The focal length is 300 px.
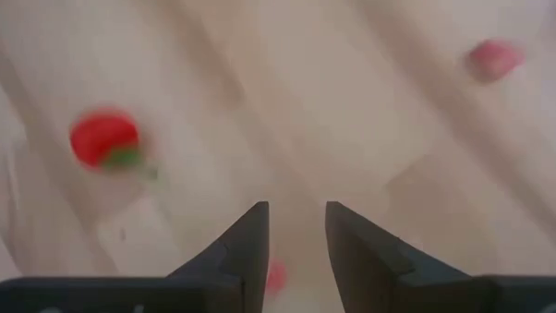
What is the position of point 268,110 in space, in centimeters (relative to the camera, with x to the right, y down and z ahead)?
(-0.7, -3.3, 21.3)

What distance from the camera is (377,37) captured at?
0.742 ft

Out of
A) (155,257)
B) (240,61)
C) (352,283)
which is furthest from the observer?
(240,61)

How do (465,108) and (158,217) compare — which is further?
(465,108)

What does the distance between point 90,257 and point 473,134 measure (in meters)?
0.280

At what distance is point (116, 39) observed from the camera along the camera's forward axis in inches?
8.39

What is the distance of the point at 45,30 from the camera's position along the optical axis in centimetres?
21.1

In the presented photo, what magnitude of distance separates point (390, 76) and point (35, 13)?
0.861 feet

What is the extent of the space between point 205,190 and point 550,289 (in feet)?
0.609

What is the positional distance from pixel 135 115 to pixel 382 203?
0.602 feet

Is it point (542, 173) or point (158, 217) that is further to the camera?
point (542, 173)

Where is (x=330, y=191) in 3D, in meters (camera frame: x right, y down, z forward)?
(0.036, 0.024, 0.209)

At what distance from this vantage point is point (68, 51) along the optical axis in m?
0.210

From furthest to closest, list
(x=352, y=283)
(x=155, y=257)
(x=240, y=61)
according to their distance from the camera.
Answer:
(x=240, y=61) → (x=155, y=257) → (x=352, y=283)

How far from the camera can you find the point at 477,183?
217 mm

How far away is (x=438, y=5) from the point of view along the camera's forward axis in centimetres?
23.3

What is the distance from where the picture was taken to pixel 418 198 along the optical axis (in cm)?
21.3

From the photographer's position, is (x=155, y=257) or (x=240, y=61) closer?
(x=155, y=257)

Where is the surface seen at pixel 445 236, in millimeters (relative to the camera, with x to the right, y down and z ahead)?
(118, 56, 210)

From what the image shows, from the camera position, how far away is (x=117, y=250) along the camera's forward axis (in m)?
0.193

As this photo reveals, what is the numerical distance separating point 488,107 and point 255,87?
0.174 metres

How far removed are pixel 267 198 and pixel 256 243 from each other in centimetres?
13.2

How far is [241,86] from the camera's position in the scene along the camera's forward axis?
8.41 inches
